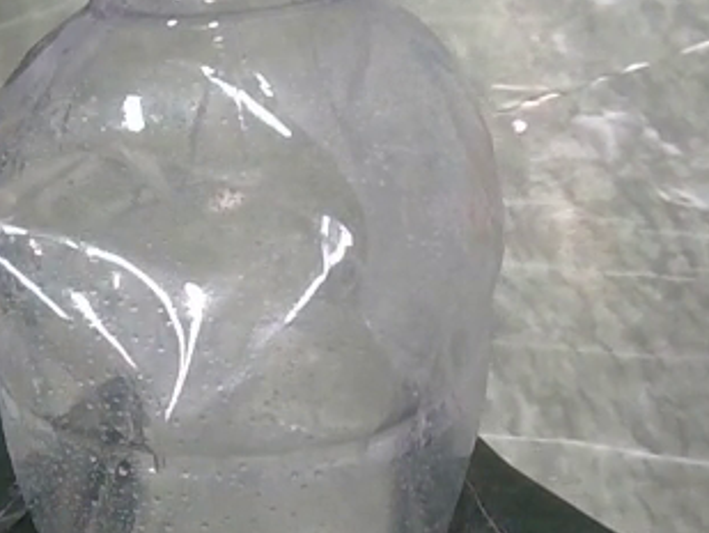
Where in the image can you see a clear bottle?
[237,322]

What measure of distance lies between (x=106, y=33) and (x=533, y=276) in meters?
0.33

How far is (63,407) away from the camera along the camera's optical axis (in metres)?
0.08

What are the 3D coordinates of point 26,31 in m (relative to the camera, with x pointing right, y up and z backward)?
(-0.178, 0.127, -0.482)

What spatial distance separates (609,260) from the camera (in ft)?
1.29

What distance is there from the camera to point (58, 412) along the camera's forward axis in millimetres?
77

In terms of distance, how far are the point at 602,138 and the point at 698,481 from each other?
150 millimetres

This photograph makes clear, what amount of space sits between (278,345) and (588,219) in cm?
34.4

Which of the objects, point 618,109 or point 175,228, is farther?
point 618,109

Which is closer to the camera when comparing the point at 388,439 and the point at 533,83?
the point at 388,439

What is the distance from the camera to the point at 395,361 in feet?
0.26

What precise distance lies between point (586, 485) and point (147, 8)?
337mm

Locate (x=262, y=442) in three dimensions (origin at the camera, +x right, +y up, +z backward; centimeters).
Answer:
(-0.8, -1.5, -7.4)

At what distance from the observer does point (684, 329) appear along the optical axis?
380mm

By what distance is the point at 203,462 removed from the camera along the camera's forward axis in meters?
0.07

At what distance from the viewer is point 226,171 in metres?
0.07

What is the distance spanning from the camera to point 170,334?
0.238ft

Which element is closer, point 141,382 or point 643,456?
point 141,382
